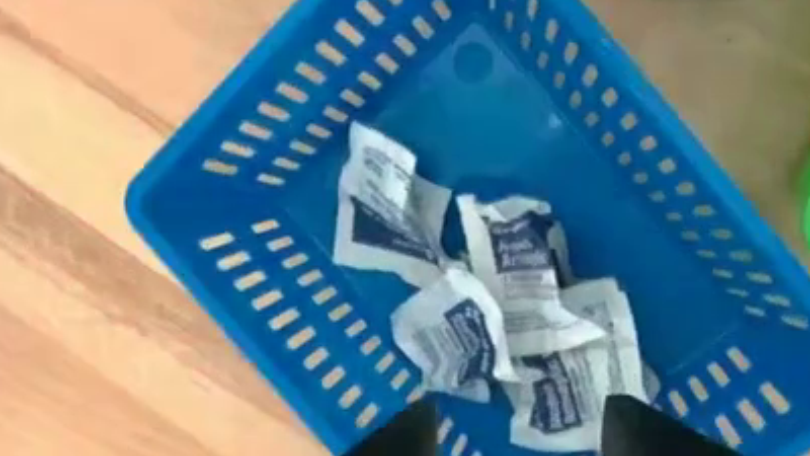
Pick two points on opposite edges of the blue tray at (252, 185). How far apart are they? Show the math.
True size ≈ 11.1 cm
Edges: (312, 430), (678, 116)
Size in the image = √((678 − 312)² + (430 − 116)²) = 482 px
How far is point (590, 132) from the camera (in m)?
0.185
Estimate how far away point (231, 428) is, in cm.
23.1
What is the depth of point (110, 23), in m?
0.206
